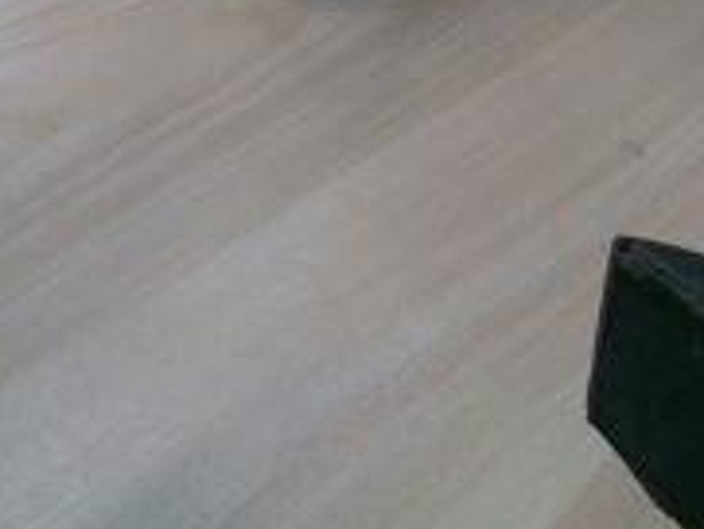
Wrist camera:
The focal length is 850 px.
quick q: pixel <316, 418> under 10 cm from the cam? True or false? False
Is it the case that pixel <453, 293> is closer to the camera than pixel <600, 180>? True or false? True
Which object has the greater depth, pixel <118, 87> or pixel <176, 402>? Pixel <118, 87>
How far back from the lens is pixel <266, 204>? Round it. 19 cm
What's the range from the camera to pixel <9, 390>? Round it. 15 cm
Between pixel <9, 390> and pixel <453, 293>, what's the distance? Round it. 10 cm
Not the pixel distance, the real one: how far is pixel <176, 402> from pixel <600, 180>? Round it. 12 cm
